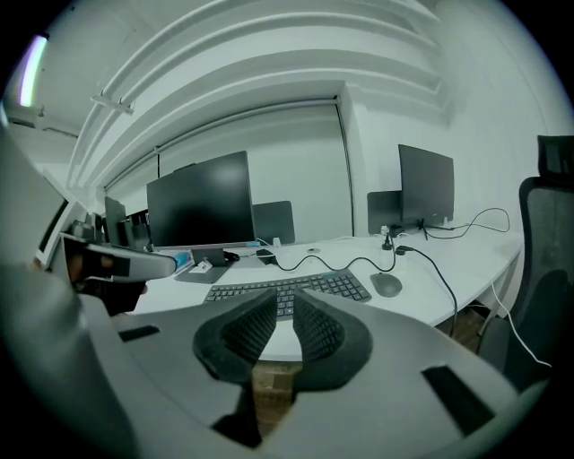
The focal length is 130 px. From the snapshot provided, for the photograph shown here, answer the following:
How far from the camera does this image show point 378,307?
9.38 inches

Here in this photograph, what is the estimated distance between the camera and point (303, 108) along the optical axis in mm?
842

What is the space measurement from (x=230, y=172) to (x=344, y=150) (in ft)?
2.774

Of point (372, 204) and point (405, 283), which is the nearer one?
point (405, 283)

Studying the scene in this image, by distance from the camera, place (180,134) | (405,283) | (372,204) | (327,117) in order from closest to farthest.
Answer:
(405,283) → (372,204) → (327,117) → (180,134)

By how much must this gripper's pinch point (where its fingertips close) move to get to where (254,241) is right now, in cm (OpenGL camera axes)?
(-10.0, -0.1, -32.9)

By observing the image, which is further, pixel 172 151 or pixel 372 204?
pixel 172 151

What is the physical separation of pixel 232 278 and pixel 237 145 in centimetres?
96.5

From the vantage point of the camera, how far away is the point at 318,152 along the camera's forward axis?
89.7 cm

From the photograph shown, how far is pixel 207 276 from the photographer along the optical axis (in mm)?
453

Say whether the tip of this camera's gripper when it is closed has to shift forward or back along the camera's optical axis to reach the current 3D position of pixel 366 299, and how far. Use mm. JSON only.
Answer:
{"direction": "forward", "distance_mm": 154}

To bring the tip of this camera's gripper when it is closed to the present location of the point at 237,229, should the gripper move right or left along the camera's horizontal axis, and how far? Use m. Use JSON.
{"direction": "left", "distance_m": 0.159}

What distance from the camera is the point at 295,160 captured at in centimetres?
92.5

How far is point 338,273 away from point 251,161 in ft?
3.115

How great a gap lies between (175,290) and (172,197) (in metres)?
0.354

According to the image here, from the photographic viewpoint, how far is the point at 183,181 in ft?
1.423

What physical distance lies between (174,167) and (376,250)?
1.666 m

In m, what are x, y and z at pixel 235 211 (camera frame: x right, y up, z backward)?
(-0.170, 0.046, -0.429)

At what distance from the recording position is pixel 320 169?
0.917 metres

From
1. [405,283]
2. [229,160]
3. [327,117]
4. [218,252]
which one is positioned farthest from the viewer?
[327,117]

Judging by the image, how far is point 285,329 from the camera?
0.230 metres

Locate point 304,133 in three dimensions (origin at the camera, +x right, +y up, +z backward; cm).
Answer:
(12.7, 67.4, -87.9)

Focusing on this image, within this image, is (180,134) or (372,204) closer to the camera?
(372,204)

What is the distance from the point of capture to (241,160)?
41.0 cm

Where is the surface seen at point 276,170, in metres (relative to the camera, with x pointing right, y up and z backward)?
(-0.076, 0.398, -0.950)

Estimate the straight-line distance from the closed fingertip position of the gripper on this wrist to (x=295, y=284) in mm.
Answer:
265

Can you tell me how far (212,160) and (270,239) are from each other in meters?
0.476
